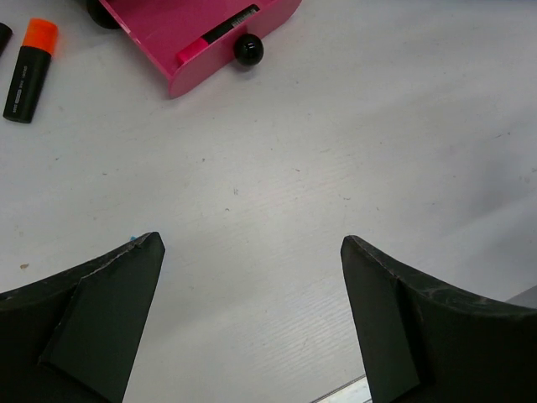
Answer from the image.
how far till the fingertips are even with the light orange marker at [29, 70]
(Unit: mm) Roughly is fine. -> 212 mm
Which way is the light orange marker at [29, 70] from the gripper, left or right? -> Left
